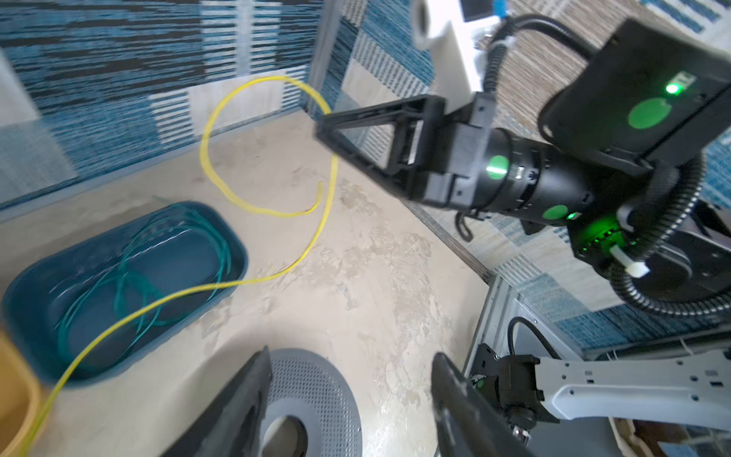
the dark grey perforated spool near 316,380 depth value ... 35.4 cm
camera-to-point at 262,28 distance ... 54.2 cm
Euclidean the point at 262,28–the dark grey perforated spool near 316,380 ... 63.2 cm
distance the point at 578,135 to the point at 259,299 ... 45.3 cm
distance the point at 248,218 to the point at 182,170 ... 16.1 cm
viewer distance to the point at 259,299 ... 44.7 cm
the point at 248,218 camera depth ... 52.0 cm
